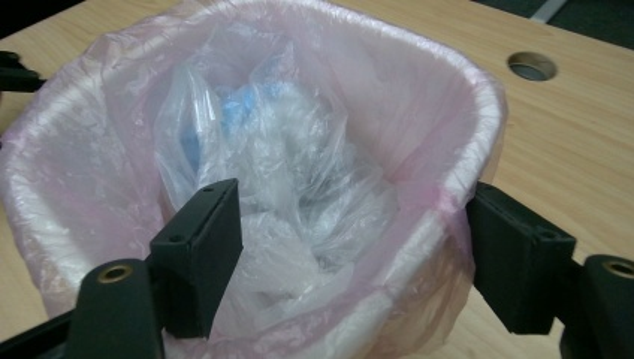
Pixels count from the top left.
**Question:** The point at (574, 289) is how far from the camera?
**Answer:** about 2.5 inches

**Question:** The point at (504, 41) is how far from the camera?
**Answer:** about 14.6 inches

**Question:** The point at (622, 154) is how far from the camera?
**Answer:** about 10.9 inches

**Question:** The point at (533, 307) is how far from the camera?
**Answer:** about 2.7 inches

